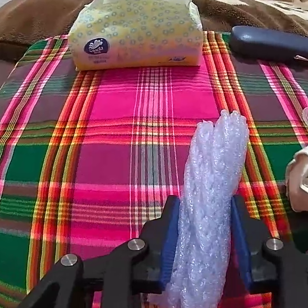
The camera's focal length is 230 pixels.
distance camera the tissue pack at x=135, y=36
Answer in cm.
approximately 19.3 cm
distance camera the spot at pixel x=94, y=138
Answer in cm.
approximately 17.2 cm
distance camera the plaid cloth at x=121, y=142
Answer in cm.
approximately 16.8 cm
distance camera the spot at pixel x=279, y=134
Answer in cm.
approximately 16.7 cm
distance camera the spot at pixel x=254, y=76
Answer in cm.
approximately 21.3 cm
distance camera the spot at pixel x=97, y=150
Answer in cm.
approximately 16.5 cm
